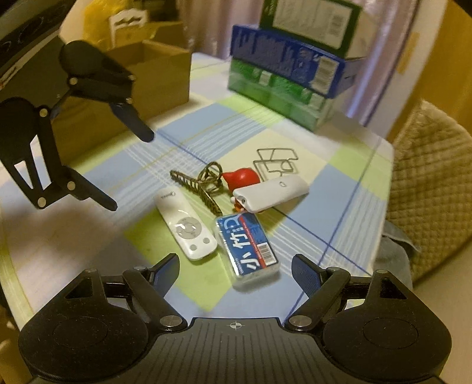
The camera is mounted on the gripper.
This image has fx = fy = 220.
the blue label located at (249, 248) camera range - 241 millimeters.
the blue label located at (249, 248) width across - 47 millimeters.
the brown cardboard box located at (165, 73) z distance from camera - 371 millimeters.
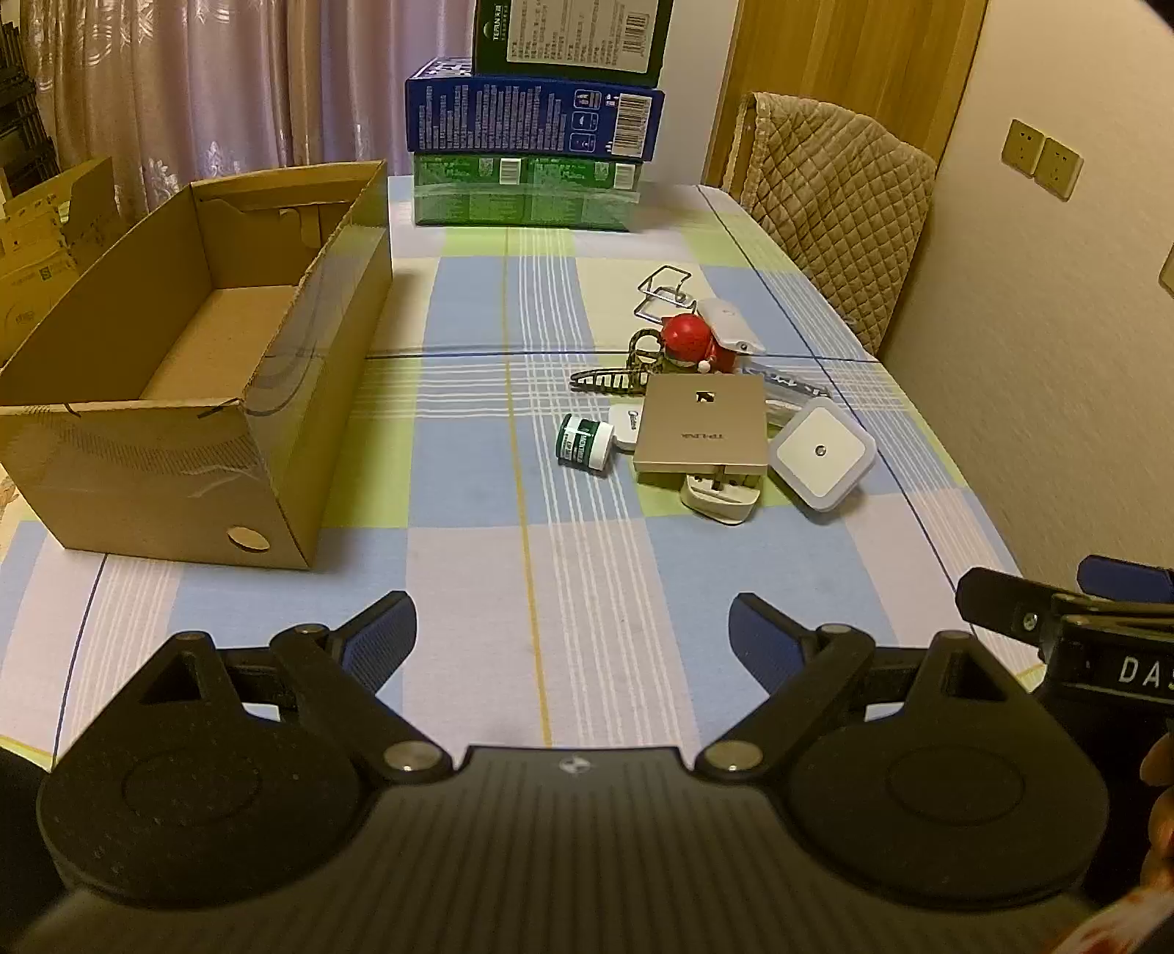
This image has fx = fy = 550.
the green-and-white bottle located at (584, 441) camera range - 354 millimeters.
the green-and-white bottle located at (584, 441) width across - 36 millimeters.
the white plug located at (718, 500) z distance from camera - 341 millimeters.
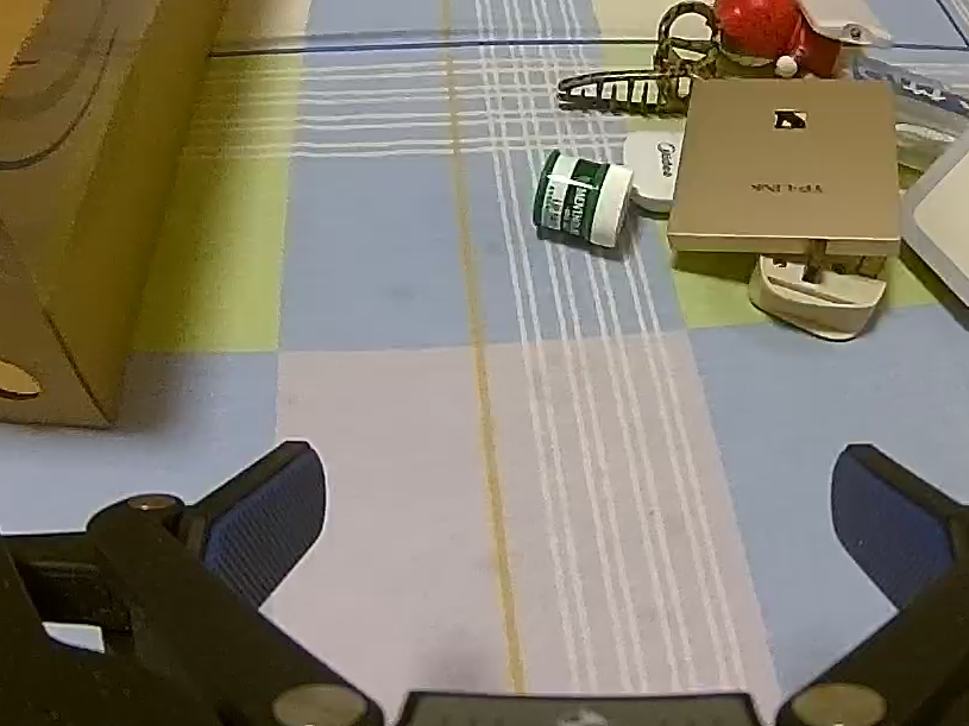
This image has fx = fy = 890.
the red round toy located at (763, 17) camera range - 411 millimeters.
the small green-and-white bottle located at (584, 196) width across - 37 millimeters.
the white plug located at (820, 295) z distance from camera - 320 millimeters.
